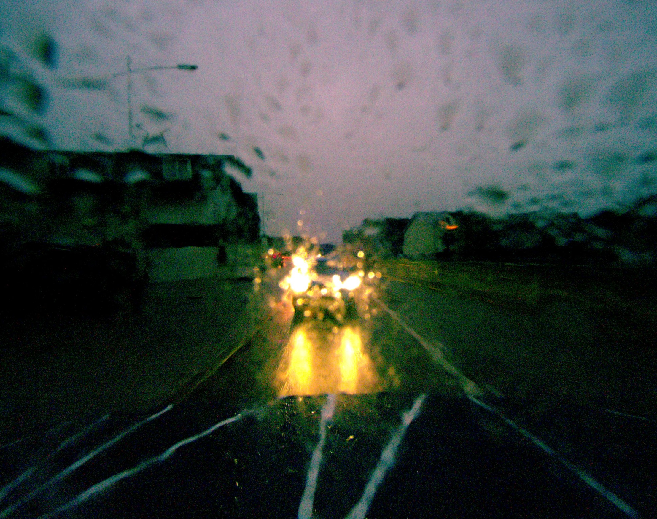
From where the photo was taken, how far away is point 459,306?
858 cm

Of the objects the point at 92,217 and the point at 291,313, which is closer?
the point at 291,313

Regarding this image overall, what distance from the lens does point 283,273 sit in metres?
26.0

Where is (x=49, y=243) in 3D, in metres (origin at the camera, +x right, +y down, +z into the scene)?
(-19.63, -1.10, 19.36)

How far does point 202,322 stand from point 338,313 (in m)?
3.58

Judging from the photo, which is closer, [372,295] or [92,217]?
[372,295]

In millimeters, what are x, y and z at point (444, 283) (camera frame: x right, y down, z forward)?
(5471, 1150, 12649)

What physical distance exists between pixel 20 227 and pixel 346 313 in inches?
986

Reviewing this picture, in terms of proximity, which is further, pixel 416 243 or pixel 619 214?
pixel 416 243

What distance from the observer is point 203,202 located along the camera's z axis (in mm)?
20296

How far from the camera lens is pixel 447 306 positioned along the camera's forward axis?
8609 millimetres

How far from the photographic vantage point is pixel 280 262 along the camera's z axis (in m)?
39.9

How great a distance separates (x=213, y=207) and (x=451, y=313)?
1979cm

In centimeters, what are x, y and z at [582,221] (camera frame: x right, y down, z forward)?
(5463, -819, 5705)

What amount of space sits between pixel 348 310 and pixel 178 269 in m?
13.8

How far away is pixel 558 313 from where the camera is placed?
21.6 ft

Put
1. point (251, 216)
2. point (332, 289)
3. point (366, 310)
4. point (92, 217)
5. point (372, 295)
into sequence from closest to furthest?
1. point (332, 289)
2. point (366, 310)
3. point (372, 295)
4. point (92, 217)
5. point (251, 216)

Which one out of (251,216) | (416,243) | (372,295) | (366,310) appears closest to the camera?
(366,310)

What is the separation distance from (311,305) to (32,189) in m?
22.8

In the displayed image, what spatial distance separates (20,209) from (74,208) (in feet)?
11.3

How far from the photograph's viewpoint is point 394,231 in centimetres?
6396

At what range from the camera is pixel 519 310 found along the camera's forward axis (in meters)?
7.14

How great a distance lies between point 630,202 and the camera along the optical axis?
1376cm
